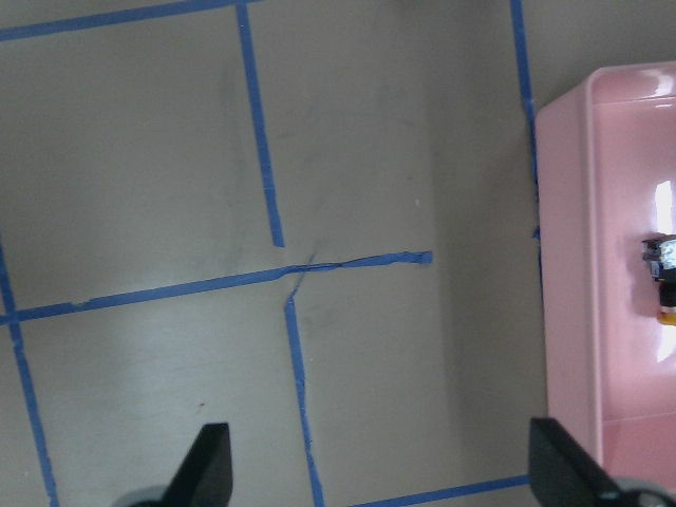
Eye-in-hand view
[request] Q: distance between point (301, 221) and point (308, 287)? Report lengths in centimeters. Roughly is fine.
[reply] 6 cm
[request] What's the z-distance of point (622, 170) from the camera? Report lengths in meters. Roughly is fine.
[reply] 0.44 m
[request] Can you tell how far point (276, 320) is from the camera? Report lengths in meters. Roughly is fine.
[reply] 0.44 m
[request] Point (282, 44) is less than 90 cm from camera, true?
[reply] Yep
